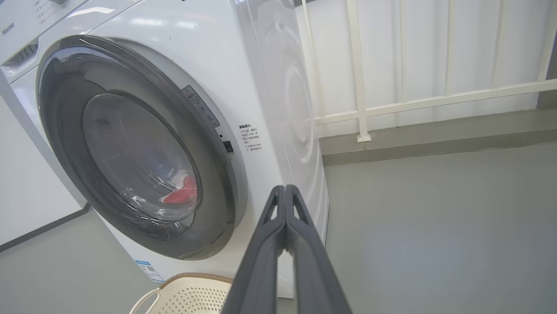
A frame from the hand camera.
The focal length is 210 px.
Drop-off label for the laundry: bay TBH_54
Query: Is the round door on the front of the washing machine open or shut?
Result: It looks shut
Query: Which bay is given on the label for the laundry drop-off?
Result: Bay TBH_54
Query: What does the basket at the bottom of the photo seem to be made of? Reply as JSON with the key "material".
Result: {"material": "plastic"}
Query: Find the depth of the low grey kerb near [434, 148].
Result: 94.1 centimeters
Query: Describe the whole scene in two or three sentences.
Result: A white front-loading washing machine stands on a grey floor, with a reddish item visible inside its drum. A pale basket sits in front of it, and a light-coloured railing runs along the wall to the right. Dark gripper fingers reach in from the bottom of the view.
